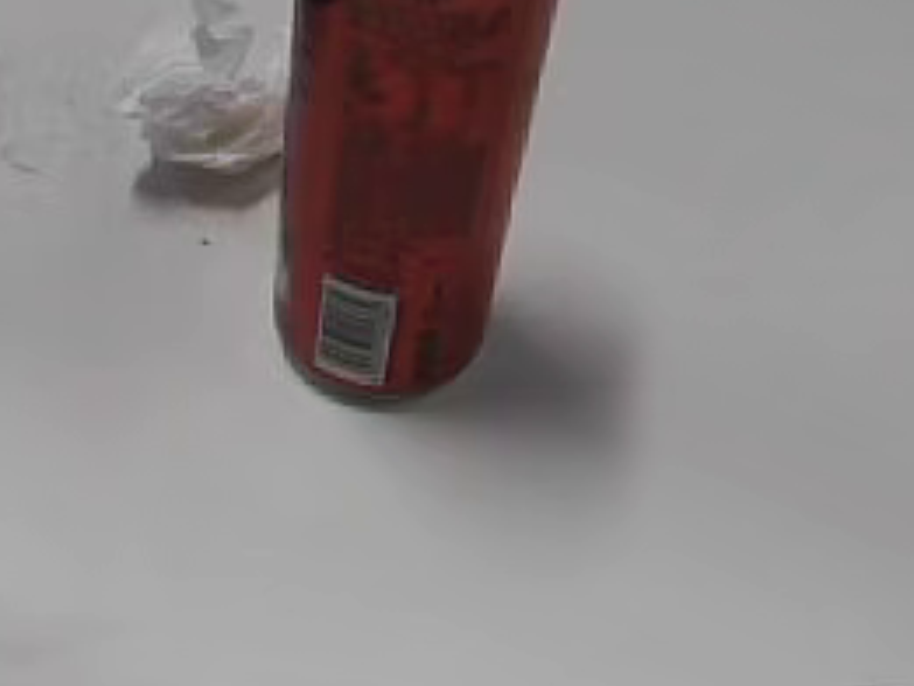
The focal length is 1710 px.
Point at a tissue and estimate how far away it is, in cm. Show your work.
Pixel: (201, 82)
Endpoints: (165, 161), (255, 32)
Size in the image = √((255 - 165)² + (161 - 32)²) = 157 px
True size ≈ 4.3 cm
Distance = focal length × true size / size in the image = 1710 × 4.3 / 157 = 46.8 cm
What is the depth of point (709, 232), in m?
0.497
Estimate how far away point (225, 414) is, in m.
0.433
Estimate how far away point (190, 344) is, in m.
0.446
